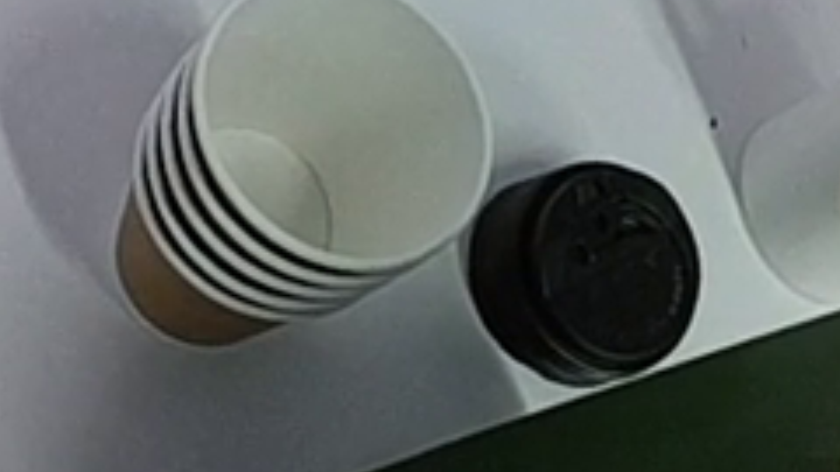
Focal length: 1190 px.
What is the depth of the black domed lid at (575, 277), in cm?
50.1
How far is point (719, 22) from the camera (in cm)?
62.5
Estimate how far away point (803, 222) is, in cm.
55.7
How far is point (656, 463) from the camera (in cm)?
25.1
